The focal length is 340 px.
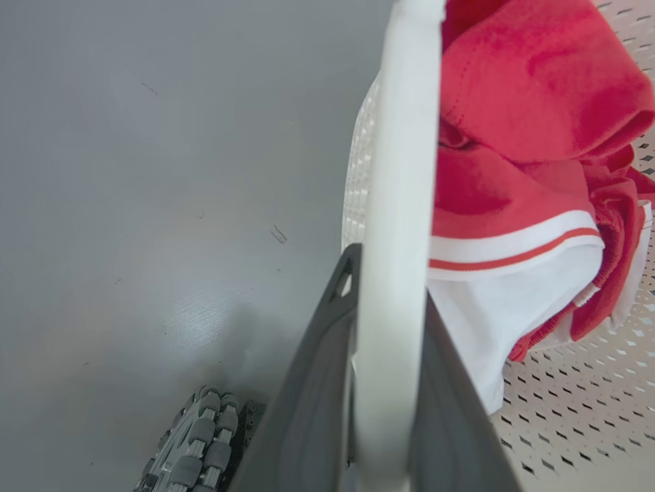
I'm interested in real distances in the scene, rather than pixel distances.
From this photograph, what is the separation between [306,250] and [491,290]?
14.9 cm

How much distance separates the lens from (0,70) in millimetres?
193

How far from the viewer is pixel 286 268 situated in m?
0.24

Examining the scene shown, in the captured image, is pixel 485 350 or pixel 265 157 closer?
pixel 485 350

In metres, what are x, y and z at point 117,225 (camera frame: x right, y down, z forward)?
(-0.129, -0.013, 0.216)

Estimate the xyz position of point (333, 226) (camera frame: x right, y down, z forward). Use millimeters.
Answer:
(5, -14, 241)

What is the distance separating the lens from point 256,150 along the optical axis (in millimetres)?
223

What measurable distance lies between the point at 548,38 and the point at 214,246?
0.682 ft

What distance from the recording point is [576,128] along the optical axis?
0.368 ft

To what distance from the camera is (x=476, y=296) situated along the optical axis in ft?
0.36

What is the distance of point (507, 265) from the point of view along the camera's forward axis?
0.10m

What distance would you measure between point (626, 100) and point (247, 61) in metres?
0.20

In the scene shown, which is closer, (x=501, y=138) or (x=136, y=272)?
(x=501, y=138)

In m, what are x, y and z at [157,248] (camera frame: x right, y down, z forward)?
(-0.107, 0.001, 0.221)

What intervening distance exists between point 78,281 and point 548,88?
268 millimetres

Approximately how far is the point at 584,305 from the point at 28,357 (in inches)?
14.07

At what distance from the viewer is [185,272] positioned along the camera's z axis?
0.23 metres

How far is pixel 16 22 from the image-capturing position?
19.2 cm

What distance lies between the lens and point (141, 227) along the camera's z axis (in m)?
0.22

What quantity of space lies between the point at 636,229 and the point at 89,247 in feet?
1.05
